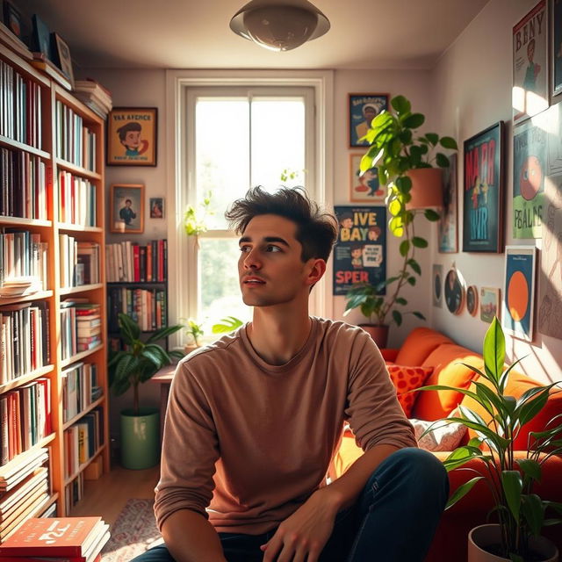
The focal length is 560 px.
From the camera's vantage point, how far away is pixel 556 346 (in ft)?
7.06

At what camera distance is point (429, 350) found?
3.29m

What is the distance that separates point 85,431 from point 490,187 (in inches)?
103

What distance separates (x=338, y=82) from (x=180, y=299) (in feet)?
6.24

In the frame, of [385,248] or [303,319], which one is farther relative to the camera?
[385,248]

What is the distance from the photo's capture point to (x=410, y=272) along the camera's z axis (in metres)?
4.05

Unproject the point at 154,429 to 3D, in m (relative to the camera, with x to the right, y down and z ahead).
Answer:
(-0.83, 0.98, 3.72)

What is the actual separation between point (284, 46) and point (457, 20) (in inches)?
47.5

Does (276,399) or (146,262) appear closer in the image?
(276,399)

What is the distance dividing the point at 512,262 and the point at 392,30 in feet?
5.32

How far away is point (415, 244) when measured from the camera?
366 centimetres

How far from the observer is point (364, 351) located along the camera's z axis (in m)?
1.59

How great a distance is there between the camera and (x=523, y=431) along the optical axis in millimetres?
1957

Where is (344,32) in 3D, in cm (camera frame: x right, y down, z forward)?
(37, -146, 329)

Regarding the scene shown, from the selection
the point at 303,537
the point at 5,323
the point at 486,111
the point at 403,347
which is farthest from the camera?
the point at 403,347

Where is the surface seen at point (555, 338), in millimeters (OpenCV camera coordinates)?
(1048, 220, 2148)

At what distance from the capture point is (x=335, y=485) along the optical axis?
4.41 ft

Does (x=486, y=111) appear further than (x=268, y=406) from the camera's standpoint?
Yes

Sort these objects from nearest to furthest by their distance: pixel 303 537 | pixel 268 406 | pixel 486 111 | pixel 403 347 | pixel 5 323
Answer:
1. pixel 303 537
2. pixel 268 406
3. pixel 5 323
4. pixel 486 111
5. pixel 403 347

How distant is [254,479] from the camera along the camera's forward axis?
152cm

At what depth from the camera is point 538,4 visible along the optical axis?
2266 millimetres

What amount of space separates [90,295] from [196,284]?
785 millimetres

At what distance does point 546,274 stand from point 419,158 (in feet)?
4.77
